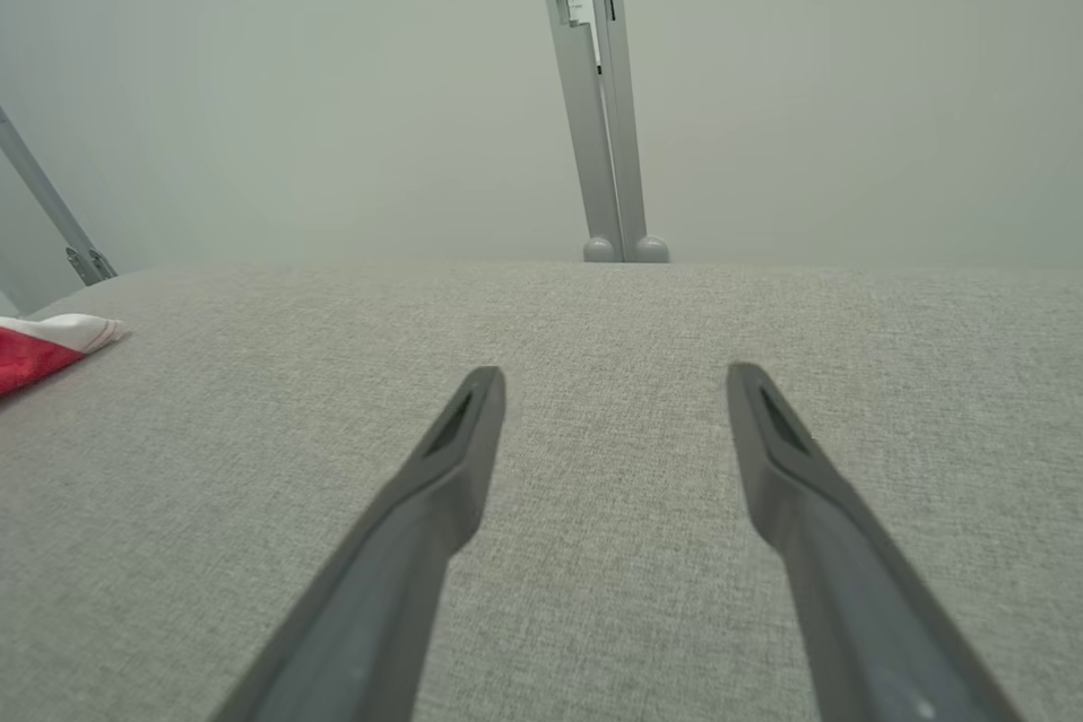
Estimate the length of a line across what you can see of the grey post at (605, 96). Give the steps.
True size ≈ 7.4 cm
Opposite edges: (564, 103), (632, 92)
Size in pixels = √((632 − 564)² + (103 − 92)²) = 69 px
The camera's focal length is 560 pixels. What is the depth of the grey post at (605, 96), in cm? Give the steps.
Distance from the camera = focal length × true size / size in pixels = 560 × 7.4 / 69 = 60.1 cm
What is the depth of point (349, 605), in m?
0.063
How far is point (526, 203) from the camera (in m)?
0.687
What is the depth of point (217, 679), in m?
0.161
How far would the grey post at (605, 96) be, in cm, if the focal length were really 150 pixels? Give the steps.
Distance from the camera = focal length × true size / size in pixels = 150 × 7.4 / 69 = 16.1 cm
